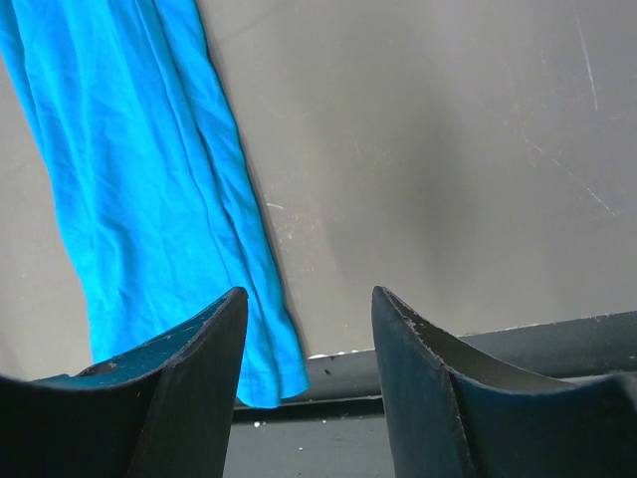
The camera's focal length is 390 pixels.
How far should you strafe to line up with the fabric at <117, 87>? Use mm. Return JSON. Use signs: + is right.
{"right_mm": -111}
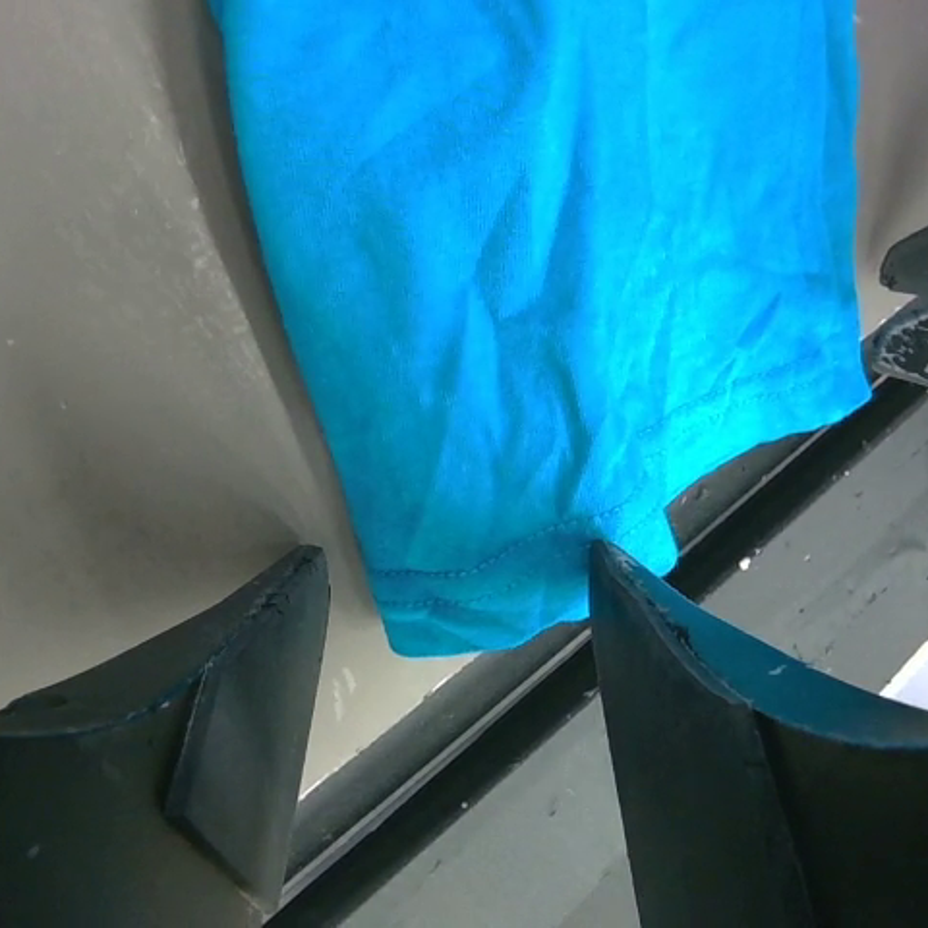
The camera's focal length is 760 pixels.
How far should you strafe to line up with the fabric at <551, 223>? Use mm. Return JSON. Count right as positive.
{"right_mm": 18}
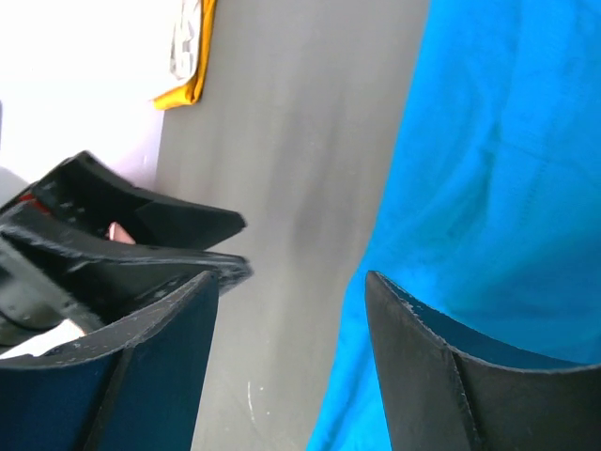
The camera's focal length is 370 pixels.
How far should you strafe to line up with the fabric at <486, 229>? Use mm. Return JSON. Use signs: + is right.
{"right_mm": 84}
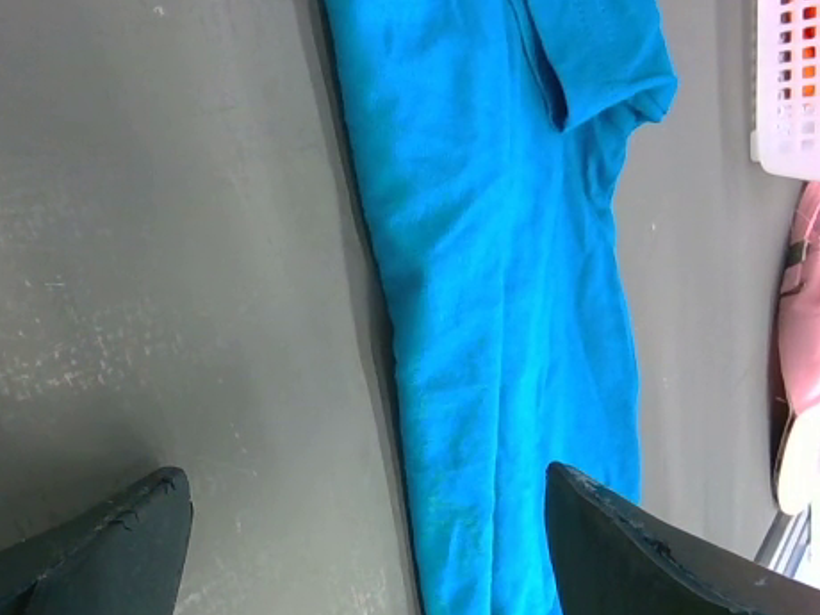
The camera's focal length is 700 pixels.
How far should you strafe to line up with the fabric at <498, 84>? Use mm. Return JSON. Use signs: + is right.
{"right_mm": 35}
